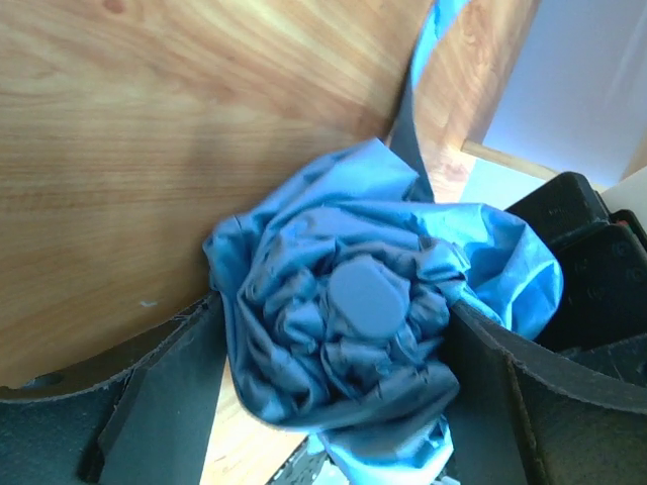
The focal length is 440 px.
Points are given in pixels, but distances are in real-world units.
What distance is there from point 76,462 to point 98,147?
0.058 m

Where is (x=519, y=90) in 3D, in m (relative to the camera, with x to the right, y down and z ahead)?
(0.312, -0.243, 0.688)

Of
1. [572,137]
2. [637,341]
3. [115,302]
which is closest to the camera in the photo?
[115,302]

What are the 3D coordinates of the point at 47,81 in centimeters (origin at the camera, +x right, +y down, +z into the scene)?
(-4.7, -2.7, 7.5)

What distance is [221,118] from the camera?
0.388 ft

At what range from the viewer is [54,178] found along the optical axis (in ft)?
0.273

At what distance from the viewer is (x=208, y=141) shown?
0.118 m

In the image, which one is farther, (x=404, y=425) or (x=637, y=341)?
(x=637, y=341)

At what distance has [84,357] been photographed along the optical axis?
108 millimetres

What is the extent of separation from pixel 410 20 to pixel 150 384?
201 millimetres

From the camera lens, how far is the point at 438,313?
0.119 metres

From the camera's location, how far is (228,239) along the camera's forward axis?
13.2 centimetres

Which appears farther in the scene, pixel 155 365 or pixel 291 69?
pixel 291 69

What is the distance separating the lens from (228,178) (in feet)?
0.434

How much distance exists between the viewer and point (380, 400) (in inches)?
4.38

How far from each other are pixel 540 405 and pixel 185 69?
0.327 ft

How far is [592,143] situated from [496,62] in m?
0.289

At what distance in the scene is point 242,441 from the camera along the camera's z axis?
238 mm

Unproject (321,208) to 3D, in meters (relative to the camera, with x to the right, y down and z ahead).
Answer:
(0.000, -0.011, 0.138)

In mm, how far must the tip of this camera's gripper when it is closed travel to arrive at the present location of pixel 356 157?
50

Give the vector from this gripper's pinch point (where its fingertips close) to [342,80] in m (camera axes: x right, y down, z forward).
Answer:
(0.005, -0.083, 0.023)

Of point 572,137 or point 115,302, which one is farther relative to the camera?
point 572,137

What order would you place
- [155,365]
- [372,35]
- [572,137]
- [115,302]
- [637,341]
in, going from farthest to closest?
1. [572,137]
2. [372,35]
3. [637,341]
4. [115,302]
5. [155,365]

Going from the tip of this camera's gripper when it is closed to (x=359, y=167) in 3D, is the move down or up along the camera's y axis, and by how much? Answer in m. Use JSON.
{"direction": "up", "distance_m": 0.045}

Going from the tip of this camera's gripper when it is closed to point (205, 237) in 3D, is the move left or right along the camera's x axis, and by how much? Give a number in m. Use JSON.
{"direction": "left", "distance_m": 0.038}

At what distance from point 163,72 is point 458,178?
560mm
